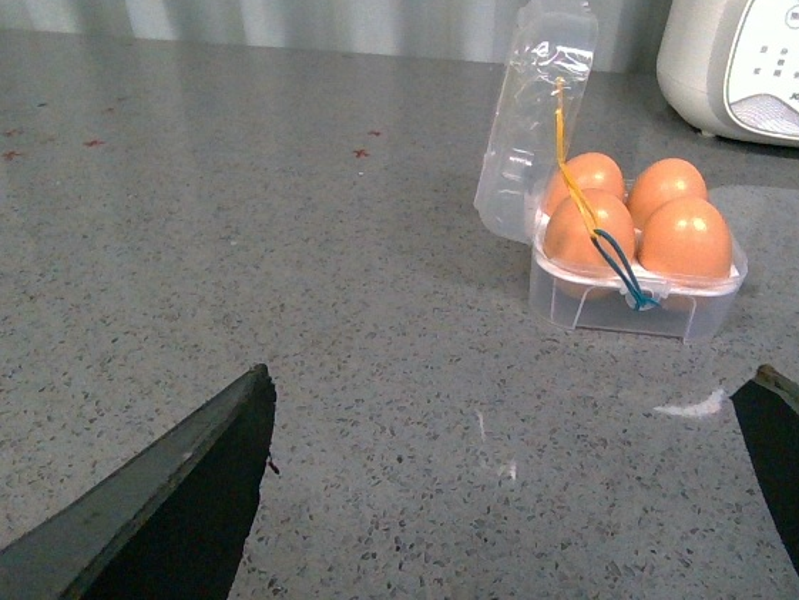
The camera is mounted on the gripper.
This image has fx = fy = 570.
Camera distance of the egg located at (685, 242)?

about 25 centimeters

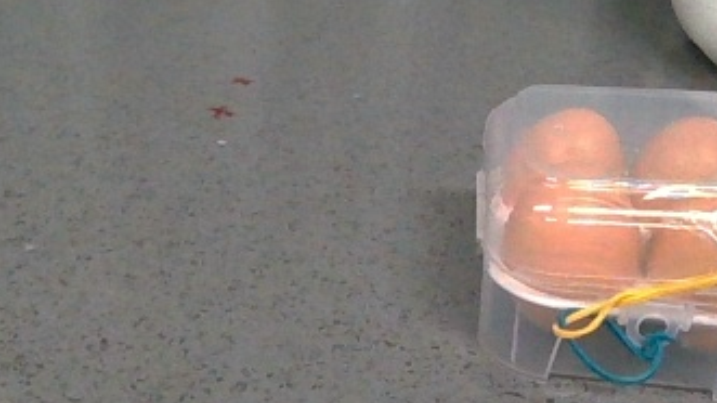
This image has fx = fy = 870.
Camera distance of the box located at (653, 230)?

about 25 centimeters

